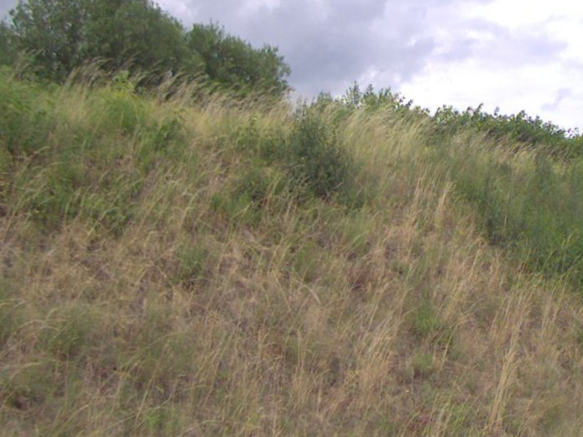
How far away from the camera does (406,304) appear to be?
30.4 feet

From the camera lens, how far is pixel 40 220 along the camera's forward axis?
8.18 metres

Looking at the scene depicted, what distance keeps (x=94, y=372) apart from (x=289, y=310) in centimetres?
246

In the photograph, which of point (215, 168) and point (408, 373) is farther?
point (215, 168)

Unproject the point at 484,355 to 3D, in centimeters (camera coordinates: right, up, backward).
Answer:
(217, -148, -912)

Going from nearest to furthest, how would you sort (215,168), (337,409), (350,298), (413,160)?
1. (337,409)
2. (350,298)
3. (215,168)
4. (413,160)

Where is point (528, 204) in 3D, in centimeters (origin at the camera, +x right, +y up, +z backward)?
(402, 24, -1382)

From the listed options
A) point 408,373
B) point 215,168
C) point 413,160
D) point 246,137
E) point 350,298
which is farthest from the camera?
point 413,160

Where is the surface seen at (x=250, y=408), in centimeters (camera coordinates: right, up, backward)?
(-32, -146, -664)

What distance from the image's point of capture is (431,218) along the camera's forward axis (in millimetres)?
11799

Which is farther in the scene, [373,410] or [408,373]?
[408,373]

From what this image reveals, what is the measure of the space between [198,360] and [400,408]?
195 cm

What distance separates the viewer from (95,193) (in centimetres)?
875

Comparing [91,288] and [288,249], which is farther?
[288,249]

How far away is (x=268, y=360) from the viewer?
7271 millimetres

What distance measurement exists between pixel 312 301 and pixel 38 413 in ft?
11.2

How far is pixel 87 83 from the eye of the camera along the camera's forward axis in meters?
10.5

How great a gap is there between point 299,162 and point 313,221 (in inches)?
39.4

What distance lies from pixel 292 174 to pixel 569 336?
4.09 meters

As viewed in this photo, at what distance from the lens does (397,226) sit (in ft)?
35.5

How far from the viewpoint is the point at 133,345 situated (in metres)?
6.97

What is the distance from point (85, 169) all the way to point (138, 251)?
126 centimetres

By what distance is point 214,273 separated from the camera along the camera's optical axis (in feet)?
27.5
